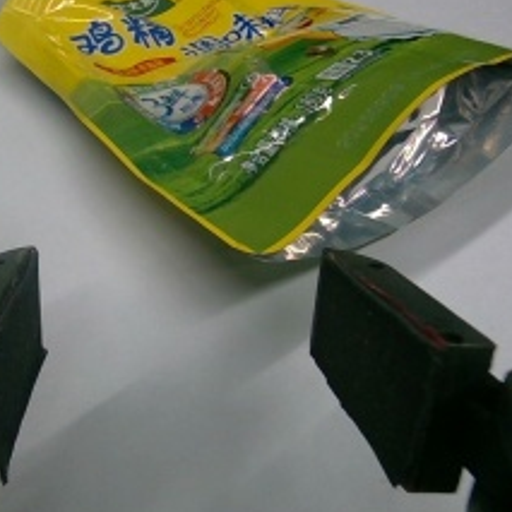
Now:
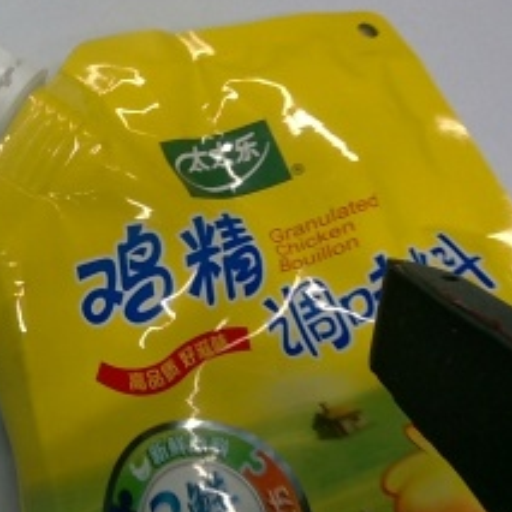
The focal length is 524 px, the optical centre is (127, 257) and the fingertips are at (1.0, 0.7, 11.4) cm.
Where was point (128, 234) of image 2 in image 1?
[91, 24]
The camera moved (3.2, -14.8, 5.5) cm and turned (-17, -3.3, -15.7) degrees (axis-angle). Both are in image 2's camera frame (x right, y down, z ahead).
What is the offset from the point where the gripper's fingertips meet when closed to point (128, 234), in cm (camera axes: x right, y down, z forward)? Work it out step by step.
In image 1: (91, 24)
Lens distortion: small
Without the rotation = (91, 24) rotated by (17, 3.3, 15.7) degrees = (219, -193)
Shift in y = -193 − 234 = -427 px
Pixels from centre = -193 − 257 = -450 px
Depth = (focal length × move down − pixels from centre × move ahead) ÷ shift = (524 × (-14.8) − (-450) × 5.5) ÷ (-427) = (-7755.2 − (-2475)) ÷ (-427) = -5280.2 ÷ (-427) = 12.4 cm
Right of the camera = (x − centre x) × depth ÷ focal length = (128 − 127) × 12.4 ÷ 524 = 0.0 cm
Down from the camera = (y − centre y) × depth ÷ focal length = (234 − 257) × 12.4 ÷ 524 = -0.5 cm
Offset = (right, down, depth) − fingertips = (0.0, -0.5, 12.4) − (1.0, 0.7, 11.4) = (-1.0, -1.2, 1.0) cm
Would the fingertips close on that exact spot? maybe
